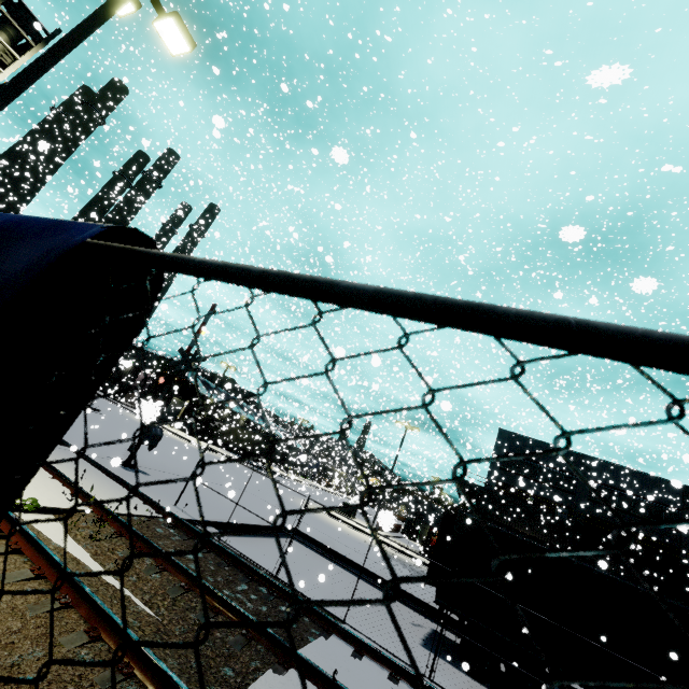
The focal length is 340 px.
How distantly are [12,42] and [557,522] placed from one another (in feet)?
147

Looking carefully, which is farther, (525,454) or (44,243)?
(44,243)

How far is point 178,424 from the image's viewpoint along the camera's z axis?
5852 millimetres

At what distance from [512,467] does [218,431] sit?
3908cm

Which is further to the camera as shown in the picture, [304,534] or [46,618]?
[304,534]

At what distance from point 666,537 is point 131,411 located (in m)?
56.9

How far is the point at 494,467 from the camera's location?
37375 mm

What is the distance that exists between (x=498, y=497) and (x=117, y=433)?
35.1m

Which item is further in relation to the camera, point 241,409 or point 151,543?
point 241,409

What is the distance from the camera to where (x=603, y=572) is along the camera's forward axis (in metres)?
9.56

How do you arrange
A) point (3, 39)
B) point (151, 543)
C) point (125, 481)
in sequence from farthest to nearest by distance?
point (125, 481) → point (3, 39) → point (151, 543)

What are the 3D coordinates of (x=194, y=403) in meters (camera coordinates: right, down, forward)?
(-23.13, 9.04, 53.06)

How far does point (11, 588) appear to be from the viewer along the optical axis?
14.3 feet

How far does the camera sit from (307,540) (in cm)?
1588

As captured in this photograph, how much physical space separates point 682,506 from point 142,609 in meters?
44.0

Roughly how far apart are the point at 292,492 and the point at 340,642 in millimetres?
30752

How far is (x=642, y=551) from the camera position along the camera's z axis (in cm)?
2842

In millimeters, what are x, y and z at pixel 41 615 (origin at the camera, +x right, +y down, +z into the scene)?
(-3615, 3230, 4109)

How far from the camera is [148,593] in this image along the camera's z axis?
568 centimetres

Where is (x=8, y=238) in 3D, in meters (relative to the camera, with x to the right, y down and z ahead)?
(-0.78, -0.25, 0.80)

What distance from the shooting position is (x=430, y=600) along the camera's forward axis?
14.1 meters

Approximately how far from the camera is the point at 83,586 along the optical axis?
181 inches

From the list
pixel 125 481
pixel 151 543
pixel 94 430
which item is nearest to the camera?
pixel 151 543
